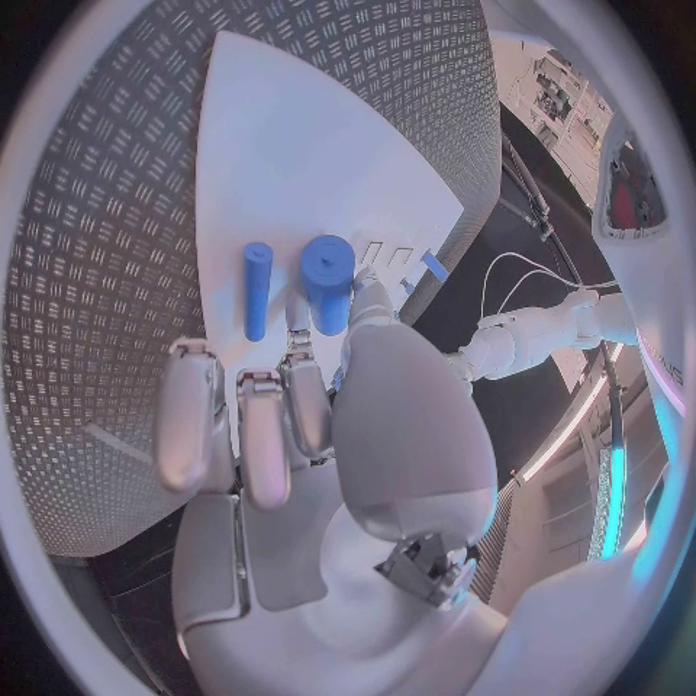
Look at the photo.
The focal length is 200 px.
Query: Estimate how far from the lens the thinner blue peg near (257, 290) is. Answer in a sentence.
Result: The thinner blue peg near (257, 290) sits about 0.091 m away.
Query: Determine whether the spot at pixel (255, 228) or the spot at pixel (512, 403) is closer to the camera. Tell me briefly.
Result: Going with the spot at pixel (255, 228).
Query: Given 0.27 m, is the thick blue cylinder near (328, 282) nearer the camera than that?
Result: yes
